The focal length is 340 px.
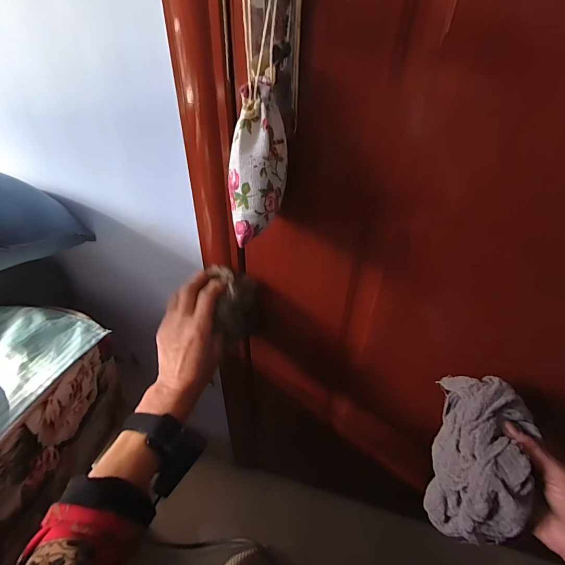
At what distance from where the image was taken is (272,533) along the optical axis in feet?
2.79

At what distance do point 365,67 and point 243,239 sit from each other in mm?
178

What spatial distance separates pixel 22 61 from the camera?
36.4cm

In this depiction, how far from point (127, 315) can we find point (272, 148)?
0.51 metres

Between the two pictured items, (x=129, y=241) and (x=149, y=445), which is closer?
(x=149, y=445)

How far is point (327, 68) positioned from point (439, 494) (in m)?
0.44

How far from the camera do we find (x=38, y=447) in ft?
1.26

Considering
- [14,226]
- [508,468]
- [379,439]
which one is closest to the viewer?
[508,468]

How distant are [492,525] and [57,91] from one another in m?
0.65

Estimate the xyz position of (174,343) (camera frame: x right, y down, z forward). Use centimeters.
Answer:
(-12.5, 7.0, 39.0)

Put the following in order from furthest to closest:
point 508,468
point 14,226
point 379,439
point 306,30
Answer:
point 379,439 > point 14,226 > point 508,468 > point 306,30

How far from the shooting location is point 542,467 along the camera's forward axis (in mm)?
333

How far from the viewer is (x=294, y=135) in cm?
32.9

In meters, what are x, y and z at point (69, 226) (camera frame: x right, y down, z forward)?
(-0.289, -0.076, 0.455)

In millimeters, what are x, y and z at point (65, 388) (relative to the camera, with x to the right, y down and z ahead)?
(-265, 129, 411)

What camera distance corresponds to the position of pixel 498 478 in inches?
12.62

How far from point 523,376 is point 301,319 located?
36.5 cm

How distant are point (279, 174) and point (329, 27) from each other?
12.1cm

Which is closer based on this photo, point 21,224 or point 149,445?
point 149,445

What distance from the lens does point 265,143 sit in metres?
0.28

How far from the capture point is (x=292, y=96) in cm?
30.7

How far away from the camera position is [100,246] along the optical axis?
598mm

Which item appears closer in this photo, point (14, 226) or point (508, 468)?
point (508, 468)
